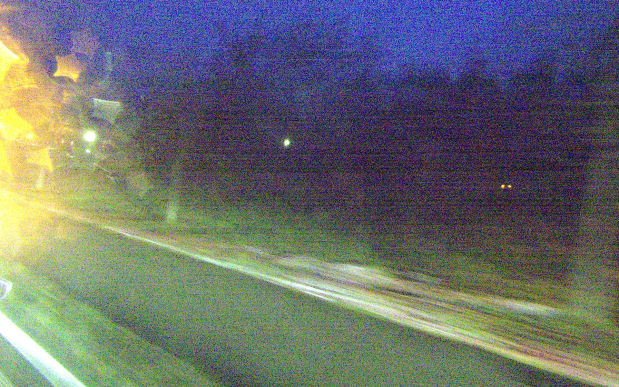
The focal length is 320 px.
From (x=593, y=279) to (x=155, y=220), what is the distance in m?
12.2

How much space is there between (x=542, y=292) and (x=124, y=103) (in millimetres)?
20978

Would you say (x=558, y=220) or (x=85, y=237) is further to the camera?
(x=558, y=220)

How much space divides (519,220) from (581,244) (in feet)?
5.04

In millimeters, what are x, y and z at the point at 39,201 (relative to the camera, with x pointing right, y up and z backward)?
(-10639, 19, -12449)

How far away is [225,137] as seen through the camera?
17574mm

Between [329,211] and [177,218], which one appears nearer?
[329,211]

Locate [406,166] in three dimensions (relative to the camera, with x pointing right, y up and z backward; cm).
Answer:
(390, 140, -1307)

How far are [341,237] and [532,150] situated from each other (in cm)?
907

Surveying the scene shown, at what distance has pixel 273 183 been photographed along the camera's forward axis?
45.5ft

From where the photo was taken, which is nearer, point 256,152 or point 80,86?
point 256,152

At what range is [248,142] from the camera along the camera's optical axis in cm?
1806

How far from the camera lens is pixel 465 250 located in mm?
8785

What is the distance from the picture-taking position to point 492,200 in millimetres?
10683

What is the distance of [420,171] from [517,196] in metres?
3.36

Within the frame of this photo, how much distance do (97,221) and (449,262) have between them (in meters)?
10.1

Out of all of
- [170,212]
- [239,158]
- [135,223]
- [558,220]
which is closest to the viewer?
[558,220]

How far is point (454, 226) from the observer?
385 inches

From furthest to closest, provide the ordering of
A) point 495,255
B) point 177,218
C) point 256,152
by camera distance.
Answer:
point 256,152 → point 177,218 → point 495,255

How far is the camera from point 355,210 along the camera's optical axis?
11.3m

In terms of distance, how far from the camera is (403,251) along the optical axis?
9.09 meters

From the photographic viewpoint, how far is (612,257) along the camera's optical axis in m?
7.90

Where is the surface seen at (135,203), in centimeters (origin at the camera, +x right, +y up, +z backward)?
(-834, -4, -1517)
